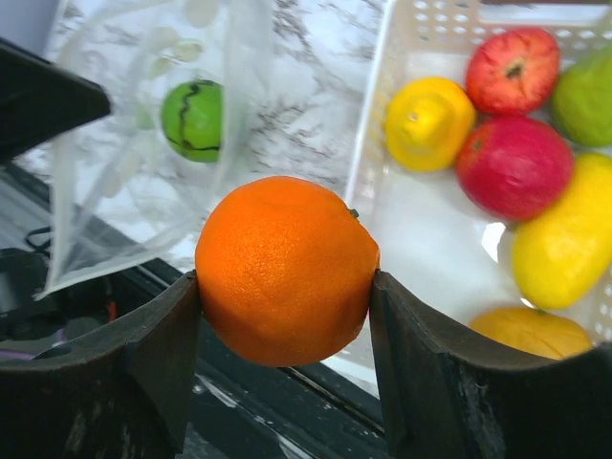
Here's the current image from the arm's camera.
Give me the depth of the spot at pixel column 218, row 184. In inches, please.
16.6in
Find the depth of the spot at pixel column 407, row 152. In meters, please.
0.293m
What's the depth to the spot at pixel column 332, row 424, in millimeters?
380mm
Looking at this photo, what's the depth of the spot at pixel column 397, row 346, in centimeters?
10.2cm
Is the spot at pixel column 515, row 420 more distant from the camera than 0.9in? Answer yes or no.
yes
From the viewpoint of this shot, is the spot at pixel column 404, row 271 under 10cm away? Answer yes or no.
no
